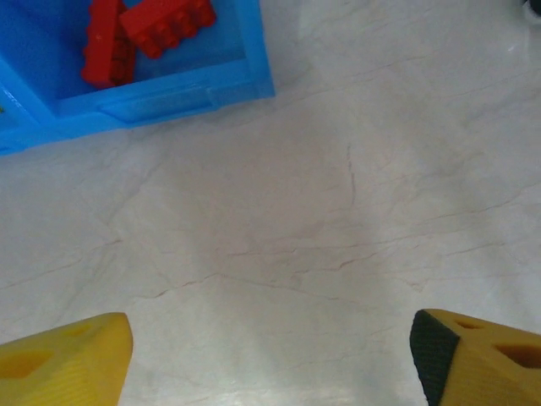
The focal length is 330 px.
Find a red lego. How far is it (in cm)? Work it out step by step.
Pixel: (110, 51)
Opposite edges: (88, 41), (135, 47)
Apparent size = √((135 − 88)² + (47 − 41)²) = 47 px
Actual size ≈ 3.4 cm
Distance = focal length × actual size / apparent size = 330 × 3.4 / 47 = 23.9 cm
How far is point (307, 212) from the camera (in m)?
0.245
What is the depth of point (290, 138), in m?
0.250
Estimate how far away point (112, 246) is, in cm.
26.0
